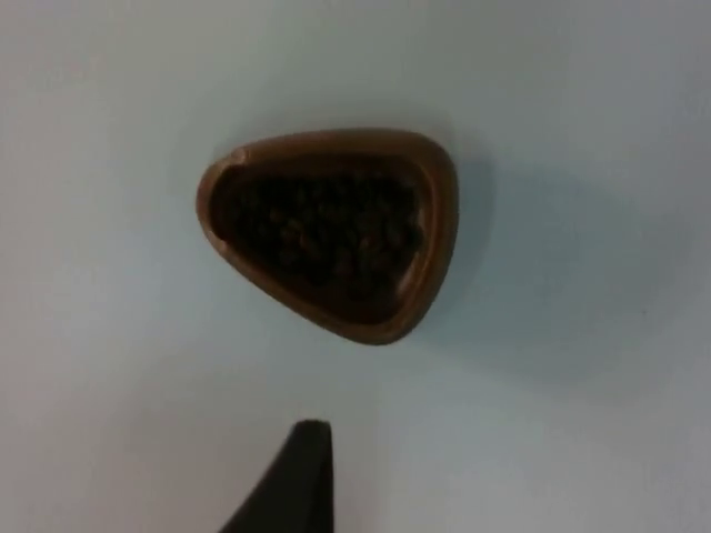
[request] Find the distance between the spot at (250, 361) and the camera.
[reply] Maybe 0.27 metres.
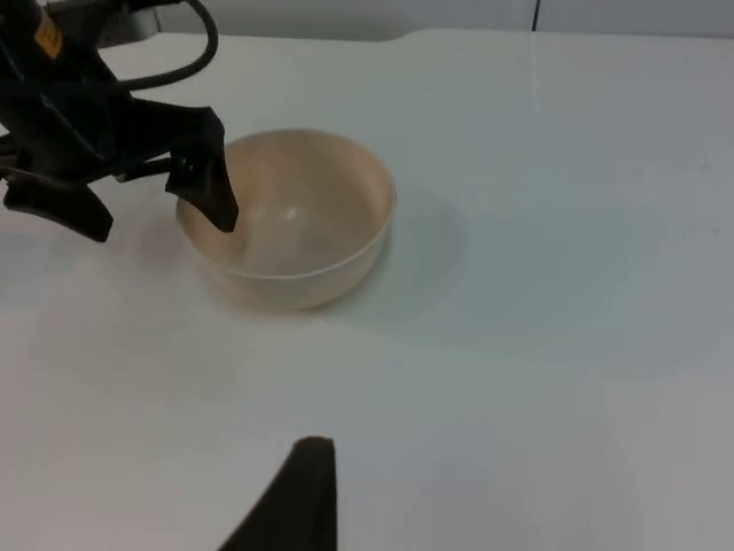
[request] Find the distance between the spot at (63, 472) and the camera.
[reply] Maybe 0.42 metres.
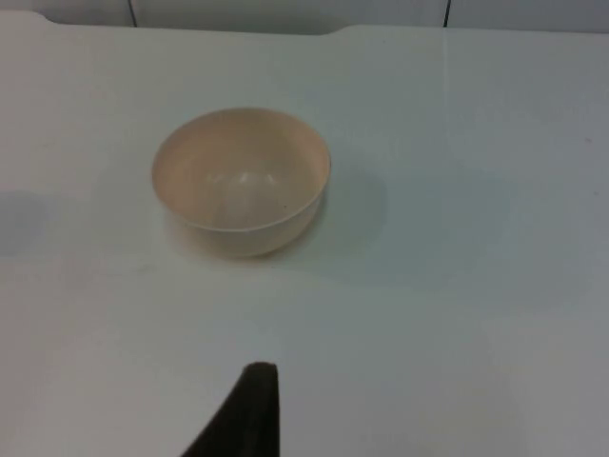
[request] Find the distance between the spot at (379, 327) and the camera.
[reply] Maybe 0.45 metres.
